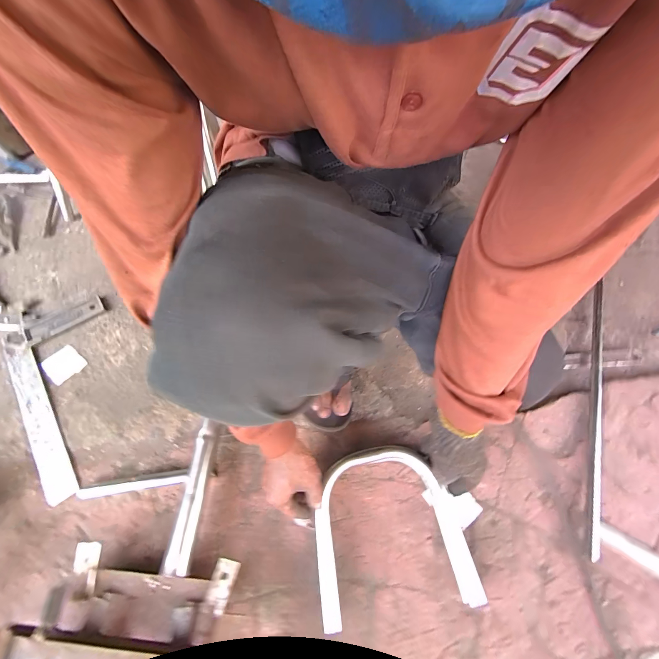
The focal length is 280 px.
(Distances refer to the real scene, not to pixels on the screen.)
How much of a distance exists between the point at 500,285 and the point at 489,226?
1.95 inches

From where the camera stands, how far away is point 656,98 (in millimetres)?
139

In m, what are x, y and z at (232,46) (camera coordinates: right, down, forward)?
(-0.051, -0.149, 0.149)

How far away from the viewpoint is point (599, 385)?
533 mm

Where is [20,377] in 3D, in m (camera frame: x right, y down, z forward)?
(-0.589, 0.091, 0.539)

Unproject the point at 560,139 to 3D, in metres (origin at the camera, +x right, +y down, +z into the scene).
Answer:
(0.143, -0.118, 0.176)

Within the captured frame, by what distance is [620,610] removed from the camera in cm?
39.4

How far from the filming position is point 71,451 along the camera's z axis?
48.9 centimetres

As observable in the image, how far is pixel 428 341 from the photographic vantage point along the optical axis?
0.357m

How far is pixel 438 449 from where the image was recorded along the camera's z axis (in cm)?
36.6

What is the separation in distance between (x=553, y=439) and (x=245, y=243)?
0.612m

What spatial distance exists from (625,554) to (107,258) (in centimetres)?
76.0

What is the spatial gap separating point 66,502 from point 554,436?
0.829 m

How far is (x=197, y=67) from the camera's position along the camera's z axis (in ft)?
0.494

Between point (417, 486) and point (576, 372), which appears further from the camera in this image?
point (576, 372)

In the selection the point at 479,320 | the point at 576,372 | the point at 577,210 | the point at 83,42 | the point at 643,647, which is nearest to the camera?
the point at 83,42

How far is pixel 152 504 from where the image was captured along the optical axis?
1.524ft

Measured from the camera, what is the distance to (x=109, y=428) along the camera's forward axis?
1.665ft

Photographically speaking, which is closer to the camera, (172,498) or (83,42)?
(83,42)

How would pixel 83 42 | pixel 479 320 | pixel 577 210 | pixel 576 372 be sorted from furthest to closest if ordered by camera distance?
pixel 576 372, pixel 479 320, pixel 577 210, pixel 83 42

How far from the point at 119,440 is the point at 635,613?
82.5 cm

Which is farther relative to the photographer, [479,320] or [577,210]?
[479,320]

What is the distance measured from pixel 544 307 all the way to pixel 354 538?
0.424 m
